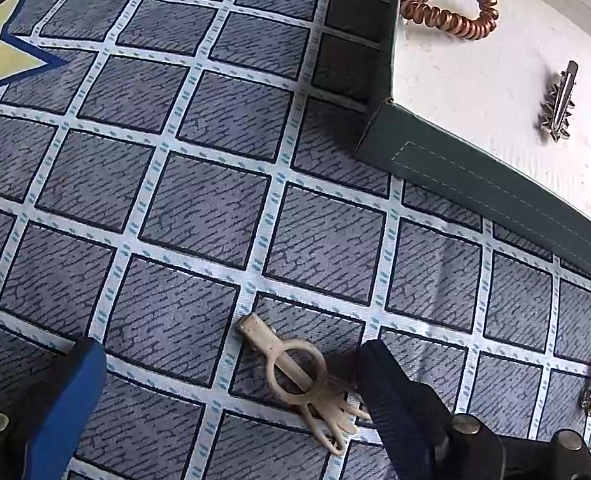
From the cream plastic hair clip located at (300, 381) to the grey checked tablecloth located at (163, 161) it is 8.8 centimetres.
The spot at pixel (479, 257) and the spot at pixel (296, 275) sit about 7.3 centimetres from each other.
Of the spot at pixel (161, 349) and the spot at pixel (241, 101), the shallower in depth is the spot at pixel (161, 349).
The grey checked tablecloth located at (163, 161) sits 13.1 centimetres from the camera.
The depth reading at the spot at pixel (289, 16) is 16.1 centimetres.
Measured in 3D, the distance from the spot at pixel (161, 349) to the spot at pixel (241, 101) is 9.4 centimetres.
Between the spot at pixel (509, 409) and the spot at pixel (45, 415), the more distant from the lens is the spot at pixel (509, 409).
